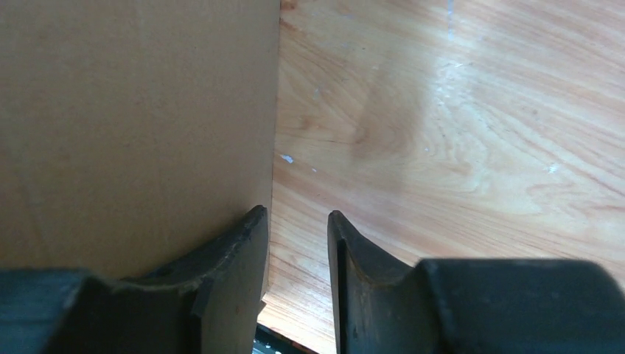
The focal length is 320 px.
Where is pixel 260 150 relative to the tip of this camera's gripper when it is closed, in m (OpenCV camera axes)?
(-0.018, -0.030, 0.006)

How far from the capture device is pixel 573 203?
140mm

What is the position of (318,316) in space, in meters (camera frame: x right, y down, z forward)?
(0.006, 0.096, 0.215)

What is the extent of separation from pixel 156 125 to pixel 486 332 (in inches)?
3.64

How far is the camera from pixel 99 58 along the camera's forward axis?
0.072 m

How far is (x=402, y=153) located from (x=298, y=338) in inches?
6.34

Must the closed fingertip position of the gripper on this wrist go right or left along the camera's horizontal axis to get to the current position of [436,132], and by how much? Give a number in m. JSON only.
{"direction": "right", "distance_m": 0.064}

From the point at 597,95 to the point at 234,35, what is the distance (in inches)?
5.52

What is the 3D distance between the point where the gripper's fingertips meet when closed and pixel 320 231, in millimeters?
40

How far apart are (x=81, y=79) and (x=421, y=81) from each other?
12.1cm

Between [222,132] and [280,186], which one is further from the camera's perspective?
[280,186]

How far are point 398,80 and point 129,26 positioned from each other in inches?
4.07

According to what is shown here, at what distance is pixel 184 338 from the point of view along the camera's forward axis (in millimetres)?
61

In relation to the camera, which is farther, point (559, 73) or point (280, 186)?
point (280, 186)

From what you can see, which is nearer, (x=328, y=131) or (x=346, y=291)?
(x=346, y=291)

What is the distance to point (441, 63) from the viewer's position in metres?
0.131

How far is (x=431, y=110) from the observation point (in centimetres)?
14.0

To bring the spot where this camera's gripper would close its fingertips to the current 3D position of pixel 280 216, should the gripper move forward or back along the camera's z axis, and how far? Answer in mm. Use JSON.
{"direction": "forward", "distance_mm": 38}

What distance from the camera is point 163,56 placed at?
8.9 cm

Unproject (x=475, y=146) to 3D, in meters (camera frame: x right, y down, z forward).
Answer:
(0.074, -0.013, 0.141)

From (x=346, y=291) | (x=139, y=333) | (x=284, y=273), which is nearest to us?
(x=139, y=333)

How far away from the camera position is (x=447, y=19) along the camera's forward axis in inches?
4.87

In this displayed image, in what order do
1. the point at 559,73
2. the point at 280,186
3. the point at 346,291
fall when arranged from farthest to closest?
1. the point at 280,186
2. the point at 559,73
3. the point at 346,291

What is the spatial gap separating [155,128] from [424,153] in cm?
11.4

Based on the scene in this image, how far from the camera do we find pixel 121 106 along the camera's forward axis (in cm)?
8.0

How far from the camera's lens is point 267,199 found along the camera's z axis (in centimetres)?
17.6

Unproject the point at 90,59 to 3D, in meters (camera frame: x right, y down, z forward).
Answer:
(-0.049, -0.026, 0.070)
